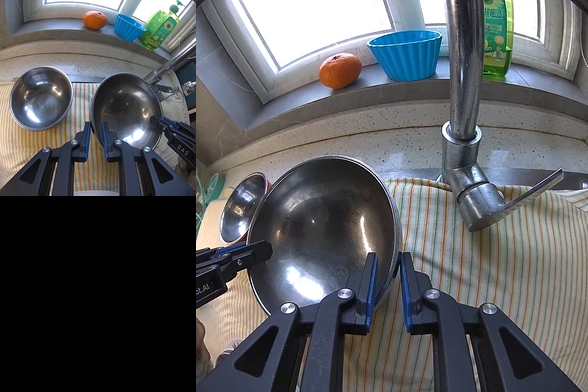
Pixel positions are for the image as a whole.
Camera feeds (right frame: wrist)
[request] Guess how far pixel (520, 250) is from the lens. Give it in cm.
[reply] about 14.8 cm
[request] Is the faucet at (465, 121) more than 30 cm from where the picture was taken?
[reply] no
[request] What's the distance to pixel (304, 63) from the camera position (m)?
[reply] about 0.298 m
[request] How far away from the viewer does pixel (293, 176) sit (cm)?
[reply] about 16.0 cm
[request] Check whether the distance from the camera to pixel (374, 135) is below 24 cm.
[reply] no
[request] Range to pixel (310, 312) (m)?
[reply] about 0.064 m
